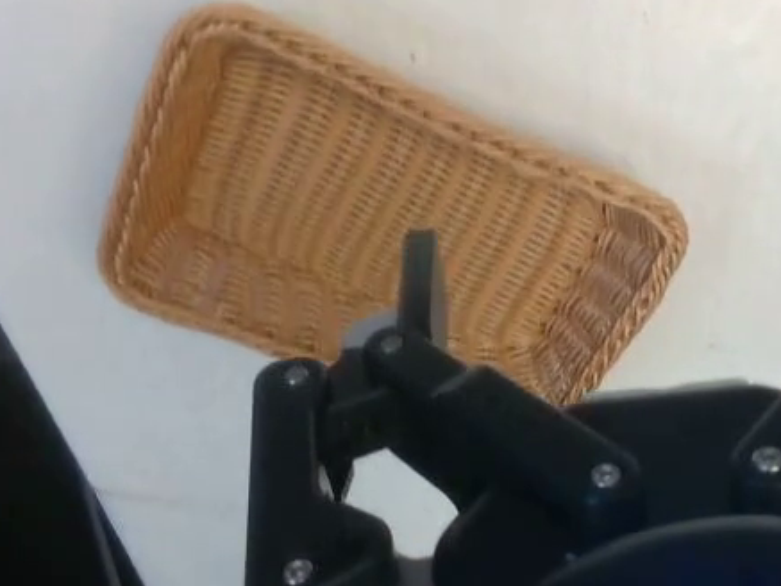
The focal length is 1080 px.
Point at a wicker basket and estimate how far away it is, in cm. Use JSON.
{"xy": [283, 165], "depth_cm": 62.0}
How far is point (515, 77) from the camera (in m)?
0.602
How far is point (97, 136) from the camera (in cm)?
61.9
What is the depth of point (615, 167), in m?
0.643
